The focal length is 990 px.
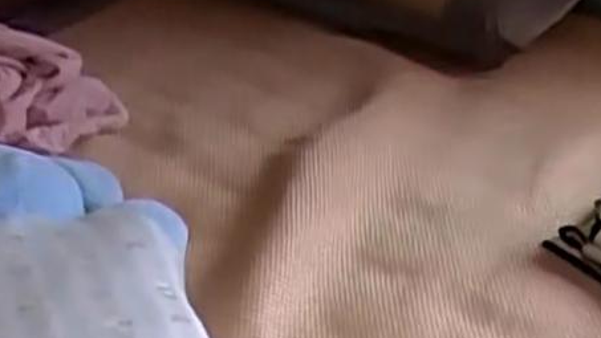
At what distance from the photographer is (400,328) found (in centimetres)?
110.1

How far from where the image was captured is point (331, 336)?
43.30 inches

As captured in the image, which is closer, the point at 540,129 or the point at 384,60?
the point at 540,129

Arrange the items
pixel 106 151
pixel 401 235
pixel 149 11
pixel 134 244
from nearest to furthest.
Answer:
pixel 134 244, pixel 401 235, pixel 106 151, pixel 149 11

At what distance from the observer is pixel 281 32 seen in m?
1.600

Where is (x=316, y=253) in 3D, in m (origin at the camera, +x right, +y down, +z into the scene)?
(0.018, 0.097, 1.128)

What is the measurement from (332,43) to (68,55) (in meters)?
0.438

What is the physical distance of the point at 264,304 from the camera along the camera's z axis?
1.109 meters

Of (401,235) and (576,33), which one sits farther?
(576,33)

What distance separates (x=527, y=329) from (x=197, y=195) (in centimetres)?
47.0

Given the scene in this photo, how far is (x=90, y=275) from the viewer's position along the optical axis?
1020 millimetres

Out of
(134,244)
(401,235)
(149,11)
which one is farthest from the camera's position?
(149,11)

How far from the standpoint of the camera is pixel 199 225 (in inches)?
48.16

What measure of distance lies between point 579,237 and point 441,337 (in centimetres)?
22.0

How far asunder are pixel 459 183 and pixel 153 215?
0.435 metres

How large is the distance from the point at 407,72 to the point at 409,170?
306 millimetres

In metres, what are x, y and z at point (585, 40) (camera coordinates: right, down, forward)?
(0.441, -0.199, 1.575)

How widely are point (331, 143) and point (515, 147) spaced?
0.975 feet

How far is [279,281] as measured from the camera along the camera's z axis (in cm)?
113.1

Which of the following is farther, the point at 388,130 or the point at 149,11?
the point at 149,11

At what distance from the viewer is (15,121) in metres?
1.350

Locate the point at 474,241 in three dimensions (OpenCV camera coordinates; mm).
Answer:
(213, 90, 1229)

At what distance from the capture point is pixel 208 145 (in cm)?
134.8
